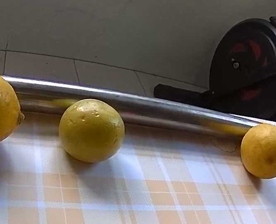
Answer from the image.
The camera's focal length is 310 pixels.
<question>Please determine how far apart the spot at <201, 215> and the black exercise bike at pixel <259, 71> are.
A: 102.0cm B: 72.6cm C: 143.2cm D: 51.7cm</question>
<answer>A</answer>
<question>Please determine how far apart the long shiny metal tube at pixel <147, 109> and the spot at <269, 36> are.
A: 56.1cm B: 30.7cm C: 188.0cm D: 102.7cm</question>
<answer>D</answer>
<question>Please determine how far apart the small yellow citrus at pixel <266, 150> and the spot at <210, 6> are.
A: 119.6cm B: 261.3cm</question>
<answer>A</answer>
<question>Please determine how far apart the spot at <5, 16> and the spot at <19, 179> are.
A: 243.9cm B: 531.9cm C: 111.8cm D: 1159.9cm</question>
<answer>C</answer>
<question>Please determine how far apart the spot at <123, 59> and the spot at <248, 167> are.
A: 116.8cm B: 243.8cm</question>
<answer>A</answer>
